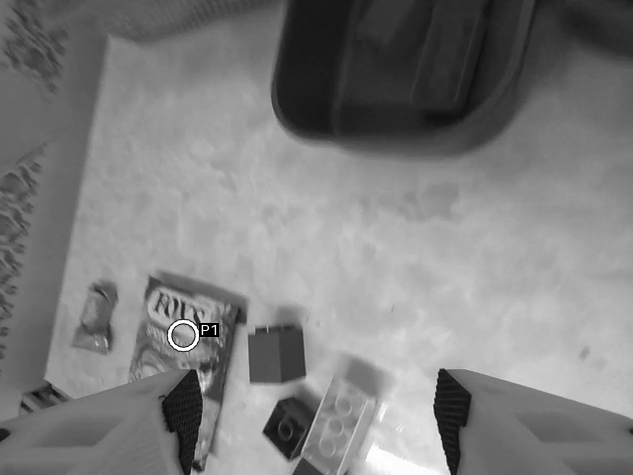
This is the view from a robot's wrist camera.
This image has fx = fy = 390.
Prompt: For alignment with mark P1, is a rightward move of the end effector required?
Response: no

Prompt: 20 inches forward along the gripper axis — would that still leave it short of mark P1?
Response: no

